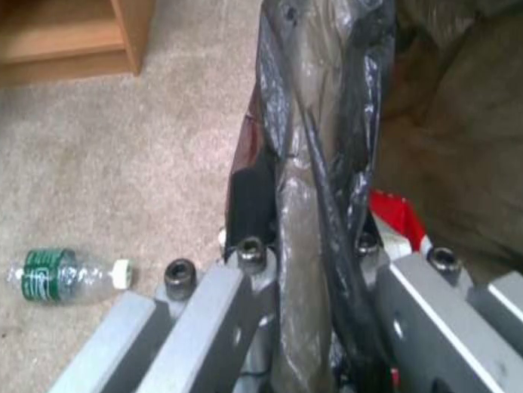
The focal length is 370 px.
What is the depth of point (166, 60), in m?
0.921
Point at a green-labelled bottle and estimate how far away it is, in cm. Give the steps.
Pixel: (64, 275)
Opposite edges: (7, 276), (135, 276)
Apparent size = 135 − 7 = 128 px
Physical size ≈ 21.6 cm
Depth = focal length × physical size / apparent size = 370 × 21.6 / 128 = 62.4 cm
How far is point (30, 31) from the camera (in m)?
0.904
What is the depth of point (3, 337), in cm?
56.8
